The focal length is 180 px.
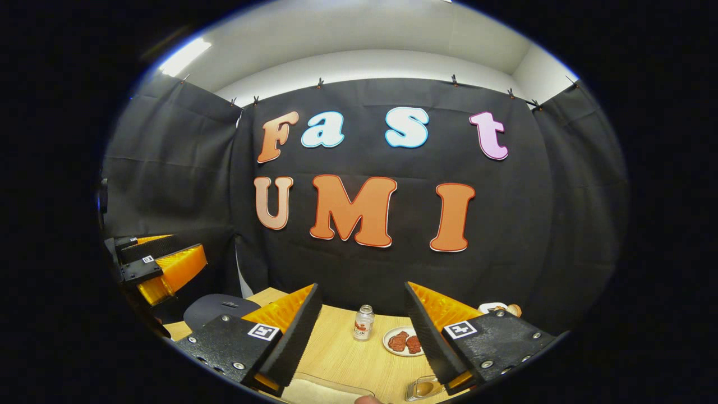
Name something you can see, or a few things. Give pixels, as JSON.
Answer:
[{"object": "wooden table", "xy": [341, 354]}]

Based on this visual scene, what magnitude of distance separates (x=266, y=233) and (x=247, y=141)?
24.58 inches

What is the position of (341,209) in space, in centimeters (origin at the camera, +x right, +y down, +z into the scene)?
(-7.8, 2.1, 75.5)

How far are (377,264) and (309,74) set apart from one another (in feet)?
4.29

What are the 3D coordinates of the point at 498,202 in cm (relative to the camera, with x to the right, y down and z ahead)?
(59.0, -1.1, 60.1)

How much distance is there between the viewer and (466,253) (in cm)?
63.0

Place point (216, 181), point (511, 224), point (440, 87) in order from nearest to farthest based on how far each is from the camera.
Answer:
1. point (511, 224)
2. point (440, 87)
3. point (216, 181)

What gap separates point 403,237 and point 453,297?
40.9 centimetres

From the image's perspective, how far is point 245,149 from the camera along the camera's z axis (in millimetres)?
850

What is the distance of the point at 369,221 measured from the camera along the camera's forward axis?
728 millimetres

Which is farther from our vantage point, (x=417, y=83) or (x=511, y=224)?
(x=417, y=83)

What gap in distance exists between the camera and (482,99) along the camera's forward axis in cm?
61.4

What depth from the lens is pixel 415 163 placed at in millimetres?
691

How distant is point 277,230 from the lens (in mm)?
848

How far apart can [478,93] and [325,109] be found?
83.8cm

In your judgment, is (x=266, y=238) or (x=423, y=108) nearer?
(x=423, y=108)

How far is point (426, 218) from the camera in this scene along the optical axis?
678mm

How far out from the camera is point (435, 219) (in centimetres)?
66.9
